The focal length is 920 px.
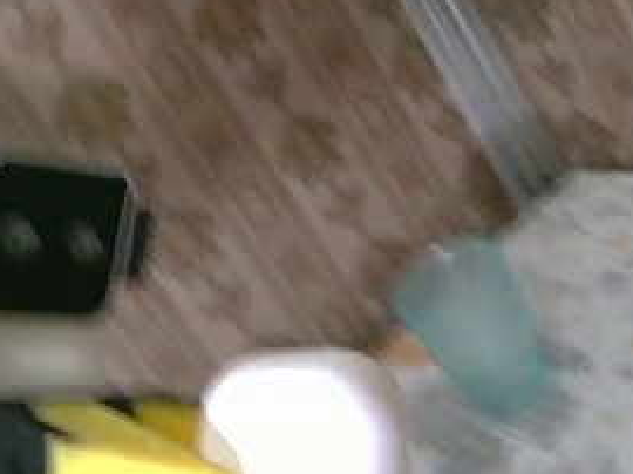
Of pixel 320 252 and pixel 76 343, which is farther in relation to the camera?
pixel 320 252

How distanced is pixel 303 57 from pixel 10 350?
2.037 ft

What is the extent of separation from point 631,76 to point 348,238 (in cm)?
28.3

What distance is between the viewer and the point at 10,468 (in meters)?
0.180

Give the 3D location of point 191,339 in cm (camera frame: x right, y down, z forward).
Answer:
(-10.8, 8.7, 78.8)

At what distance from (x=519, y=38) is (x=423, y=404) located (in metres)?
0.361

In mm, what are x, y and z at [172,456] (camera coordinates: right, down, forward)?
(-26, 40, 167)

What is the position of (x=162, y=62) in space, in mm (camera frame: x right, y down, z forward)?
(-129, -146, 761)

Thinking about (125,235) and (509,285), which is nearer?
(125,235)

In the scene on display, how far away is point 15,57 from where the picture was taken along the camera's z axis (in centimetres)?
70.9

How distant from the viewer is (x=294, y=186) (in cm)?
82.1

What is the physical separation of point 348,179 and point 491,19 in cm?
19.9

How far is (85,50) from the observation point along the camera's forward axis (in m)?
0.733

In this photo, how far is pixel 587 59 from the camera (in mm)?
781

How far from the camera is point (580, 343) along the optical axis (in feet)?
2.045

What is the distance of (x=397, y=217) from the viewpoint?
2.856 feet

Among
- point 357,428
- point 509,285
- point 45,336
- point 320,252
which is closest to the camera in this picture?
point 357,428

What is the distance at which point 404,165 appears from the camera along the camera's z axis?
0.871m

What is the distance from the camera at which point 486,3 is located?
83.6 cm

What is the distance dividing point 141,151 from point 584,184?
394 millimetres

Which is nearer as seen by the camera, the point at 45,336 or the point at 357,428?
the point at 357,428

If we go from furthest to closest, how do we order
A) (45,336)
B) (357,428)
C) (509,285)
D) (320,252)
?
1. (320,252)
2. (509,285)
3. (45,336)
4. (357,428)

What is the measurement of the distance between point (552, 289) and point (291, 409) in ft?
1.877
